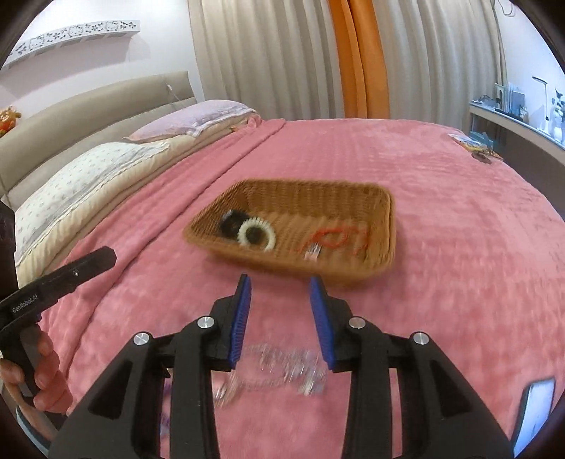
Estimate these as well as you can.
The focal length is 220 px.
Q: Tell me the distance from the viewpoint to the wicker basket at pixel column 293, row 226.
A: 36 centimetres
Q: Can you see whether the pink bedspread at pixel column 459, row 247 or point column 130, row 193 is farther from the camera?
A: point column 130, row 193
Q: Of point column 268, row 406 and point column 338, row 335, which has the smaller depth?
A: point column 338, row 335
